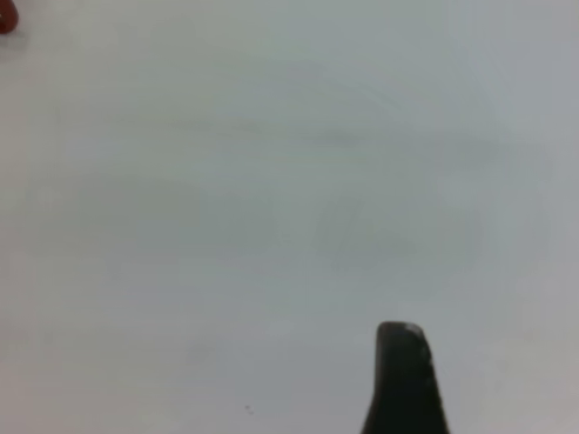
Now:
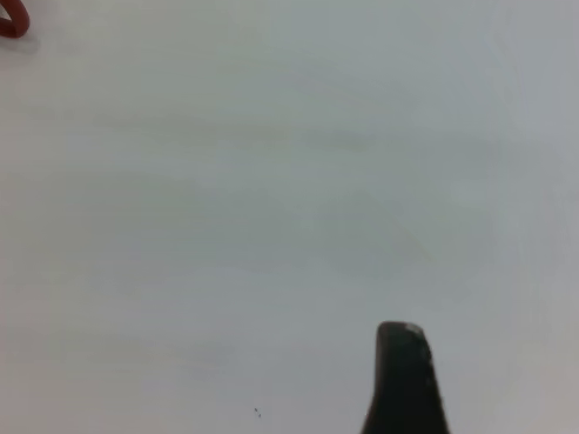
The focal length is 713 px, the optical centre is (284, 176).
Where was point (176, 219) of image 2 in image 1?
[166, 217]
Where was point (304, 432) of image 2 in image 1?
[293, 430]
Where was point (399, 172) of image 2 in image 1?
[390, 170]
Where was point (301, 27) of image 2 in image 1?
[292, 24]
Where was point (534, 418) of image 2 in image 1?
[522, 415]
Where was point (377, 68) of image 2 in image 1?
[368, 66]
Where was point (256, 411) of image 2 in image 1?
[245, 408]
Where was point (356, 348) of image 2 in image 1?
[345, 346]
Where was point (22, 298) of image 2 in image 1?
[11, 295]
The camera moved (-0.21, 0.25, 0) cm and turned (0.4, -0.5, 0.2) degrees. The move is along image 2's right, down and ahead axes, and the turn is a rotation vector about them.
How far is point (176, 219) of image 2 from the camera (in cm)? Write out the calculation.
Match in image 1: (166, 217)
Lens distortion: small
Corrected for the turn = (166, 217) rotated by (-0.4, 0.5, -0.2) degrees = (172, 222)
Disparity in x = 172 - 176 = -4 px, too small to triangulate
Estimated depth ≈ 50.5 cm
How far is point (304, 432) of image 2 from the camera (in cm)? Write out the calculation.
Match in image 1: (293, 430)
Lens distortion: small
Corrected for the turn = (293, 430) rotated by (-0.4, 0.5, -0.2) degrees = (300, 436)
Disparity in x = 300 - 304 = -4 px, too small to triangulate
Estimated depth ≈ 43.9 cm
